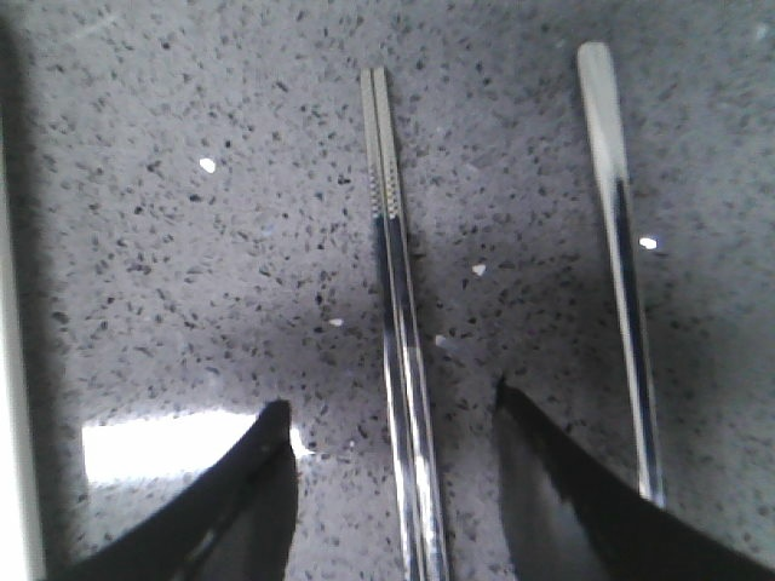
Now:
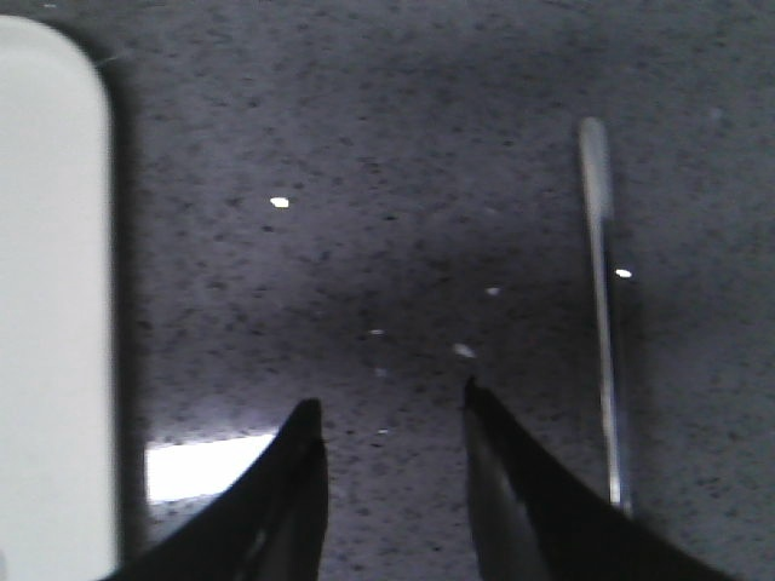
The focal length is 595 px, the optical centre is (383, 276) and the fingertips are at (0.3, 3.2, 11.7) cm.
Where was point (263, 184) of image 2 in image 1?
[186, 143]
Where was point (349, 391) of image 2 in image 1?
[307, 395]
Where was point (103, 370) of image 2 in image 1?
[6, 373]
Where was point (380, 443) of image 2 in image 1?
[349, 458]
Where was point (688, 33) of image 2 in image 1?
out of view
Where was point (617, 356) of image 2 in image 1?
[644, 351]
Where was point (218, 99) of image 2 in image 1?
[125, 42]
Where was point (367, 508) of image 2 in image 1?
[337, 537]
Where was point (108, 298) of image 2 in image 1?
[4, 286]
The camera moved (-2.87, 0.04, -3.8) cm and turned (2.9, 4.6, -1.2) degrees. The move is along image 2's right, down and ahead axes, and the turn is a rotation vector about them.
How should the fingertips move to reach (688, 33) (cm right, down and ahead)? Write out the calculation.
In image 1: out of view, so can't triangulate
Estimated depth ≈ 21.0 cm
Right of the camera ≈ 10.6 cm
Down from the camera ≈ -8.5 cm
From the fingertips = (right, down, depth) − fingertips = (10.6, -8.5, 21.0) − (0.3, 3.2, 11.7) = (10.3, -11.7, 9.3) cm
If I closed now, would that point be between the fingertips? no
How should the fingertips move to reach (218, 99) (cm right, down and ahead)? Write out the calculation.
In image 1: (125, 42)
Lens distortion: small
Corrected for the turn = (125, 42) rotated by (-2.9, -4.6, 1.2) degrees = (77, 62)
Shift in x = 77 − 218 = -141 px
Pixels from centre = 77 − 383 = -306 px
Depth = (focal length × move right − pixels from centre × move ahead) ÷ shift = (595 × (-2.87) − (-306) × (-3.8)) ÷ (-141) = (-1707.65 − 1162.8) ÷ (-141) = -2870.45 ÷ (-141) = 20.4 cm
Right of the camera = (x − centre x) × depth ÷ focal length = (218 − 383) × 20.4 ÷ 595 = -5.7 cm
Down from the camera = (y − centre y) × depth ÷ focal length = (99 − 276) × 20.4 ÷ 595 = -6.1 cm
From the fingertips = (right, down, depth) − fingertips = (-5.7, -6.1, 20.4) − (0.3, 3.2, 11.7) = (-6.0, -9.3, 8.7) cm
If I closed now, would that point be between the fingertips? no
